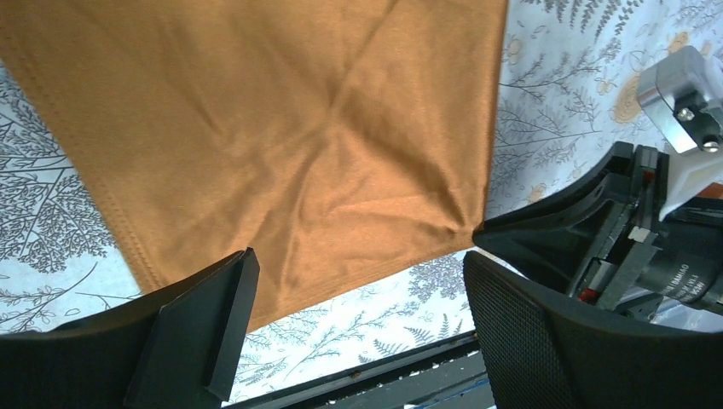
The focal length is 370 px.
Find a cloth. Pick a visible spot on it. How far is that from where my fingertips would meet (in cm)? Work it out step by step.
Where the fingertips would meet: pixel (357, 254), depth ≈ 14.9 cm
Cloth: pixel (219, 104), depth ≈ 18.4 cm
Ahead = object depth - fingertip depth = 18.4 - 14.9 = 3.5 cm
Right of the fingertips ≈ -7.0 cm
Down from the fingertips ≈ -7.1 cm
Distance = sqrt(ahead^2 + right^2 + down^2) = sqrt(3.5^2 + (-7.0)^2 + (-7.1)^2) = 10.6 cm
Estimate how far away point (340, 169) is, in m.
0.233
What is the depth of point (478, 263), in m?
0.129
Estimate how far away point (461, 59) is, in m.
0.231
